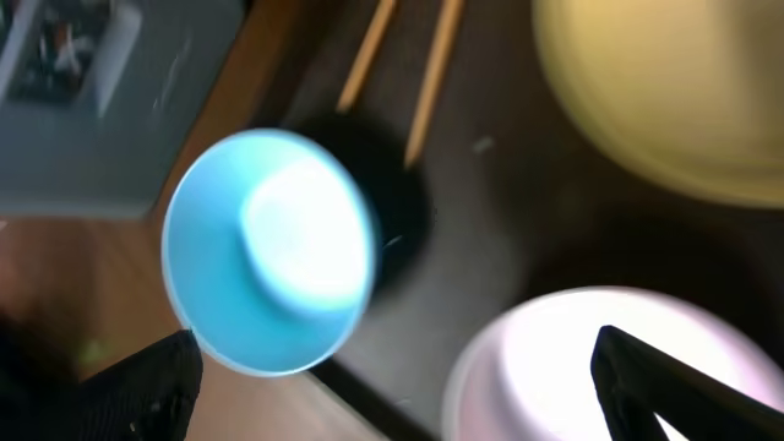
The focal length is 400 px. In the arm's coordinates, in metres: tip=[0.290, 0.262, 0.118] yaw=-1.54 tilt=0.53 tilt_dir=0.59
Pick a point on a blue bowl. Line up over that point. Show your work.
Blue bowl: at (271, 250)
Spot straight below the gripper: (457, 287)
Error right in the picture: about -0.114 m
Error up in the picture: about 0.017 m
Picture right, in the arm's axes = (cos(yaw), sin(yaw)) = (cos(-1.54), sin(-1.54)) = (0.031, -1.000)
Picture up, in the arm's axes = (-sin(yaw), cos(yaw)) = (1.000, 0.031)
Move = error right * picture right + error up * picture up = -0.114 * (0.031, -1.000) + 0.017 * (1.000, 0.031) = (0.013, 0.115) m
New position = tip + move = (0.290, 0.262) + (0.013, 0.115) = (0.303, 0.377) m
Length of the move = sqrt(0.013^2 + 0.115^2) = 0.116 m
Lined up already (within 0.02 m)? 0.116 >= 0.02, so no
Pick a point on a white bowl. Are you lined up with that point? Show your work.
White bowl: at (564, 366)
Spot straight below the gripper: (457, 287)
Error right in the picture: about 0.052 m
Error up in the picture: about -0.036 m
Picture right, in the arm's axes = (cos(yaw), sin(yaw)) = (cos(-1.54), sin(-1.54)) = (0.031, -1.000)
Picture up, in the arm's axes = (-sin(yaw), cos(yaw)) = (1.000, 0.031)
Move = error right * picture right + error up * picture up = 0.052 * (0.031, -1.000) + (-0.036) * (1.000, 0.031) = (-0.034, -0.053) m
New position = tip + move = (0.290, 0.262) + (-0.034, -0.053) = (0.256, 0.209) m
Length of the move = sqrt((-0.034)^2 + (-0.053)^2) = 0.063 m
Lined up (within 0.02 m)? 0.063 >= 0.02, so no
